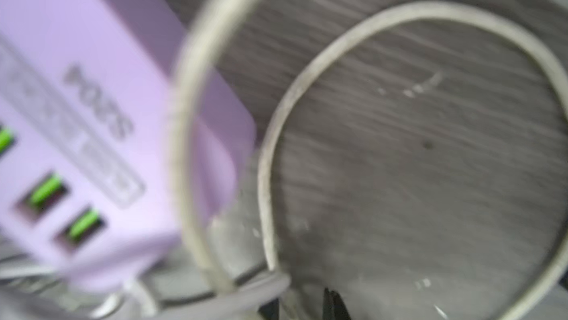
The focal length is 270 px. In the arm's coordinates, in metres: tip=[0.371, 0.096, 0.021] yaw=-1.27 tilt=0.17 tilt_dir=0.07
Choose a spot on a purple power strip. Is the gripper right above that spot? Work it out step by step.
Purple power strip: pixel (61, 33)
Spot straight below the gripper: (308, 287)
Gap right in the image: about -0.042 m
Gap up in the image: about 0.079 m
Image right, in the arm's axes = (cos(yaw), sin(yaw)) = (cos(-1.27), sin(-1.27)) = (0.296, -0.955)
Image up, in the arm's axes = (-sin(yaw), cos(yaw)) = (0.955, 0.296)
Move = gap right * image right + gap up * image up = -0.042 * (0.296, -0.955) + 0.079 * (0.955, 0.296) = (0.063, 0.063) m
Goal = tip + move = (0.371, 0.096) + (0.063, 0.063) = (0.434, 0.159) m
Distance to move = sqrt(0.063^2 + 0.063^2) = 0.089 m
Lined up (within 0.02 m)? 0.089 >= 0.02, so no
